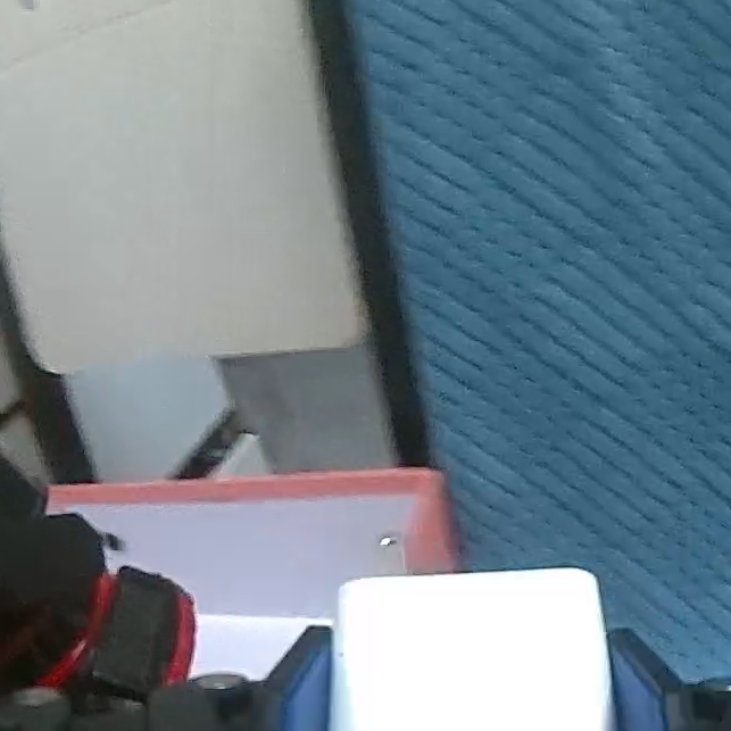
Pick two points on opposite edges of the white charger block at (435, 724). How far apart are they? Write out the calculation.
True size ≈ 4.0 cm
Endpoints: (330, 727), (613, 721)
Apparent size = √((613 − 330)² + (727 − 721)²) = 283 px
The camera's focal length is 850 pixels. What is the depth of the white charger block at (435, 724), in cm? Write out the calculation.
Depth = focal length × true size / apparent size = 850 × 4.0 / 283 = 12.0 cm
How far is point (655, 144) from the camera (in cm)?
37.8
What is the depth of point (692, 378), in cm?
42.3
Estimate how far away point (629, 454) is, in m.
0.447
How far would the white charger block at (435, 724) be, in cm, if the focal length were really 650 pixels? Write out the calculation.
Depth = focal length × true size / apparent size = 650 × 4.0 / 283 = 9.2 cm
